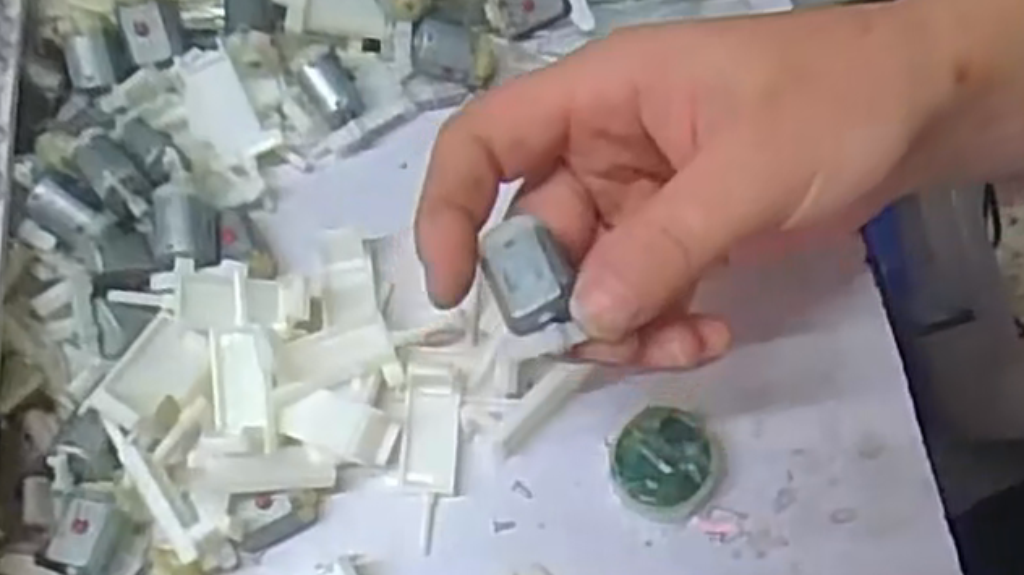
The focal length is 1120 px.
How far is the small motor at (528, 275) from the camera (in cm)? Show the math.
Endpoints: (524, 213), (524, 336)
Actual size ≈ 3.0 cm
Apparent size = 336 - 213 = 123 px
Distance = focal length × actual size / apparent size = 1120 × 3.0 / 123 = 27.3 cm
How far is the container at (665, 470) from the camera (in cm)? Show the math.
Endpoints: (665, 405), (665, 521)
Actual size ≈ 3.6 cm
Apparent size = 521 - 405 = 116 px
Distance = focal length × actual size / apparent size = 1120 × 3.6 / 116 = 34.8 cm
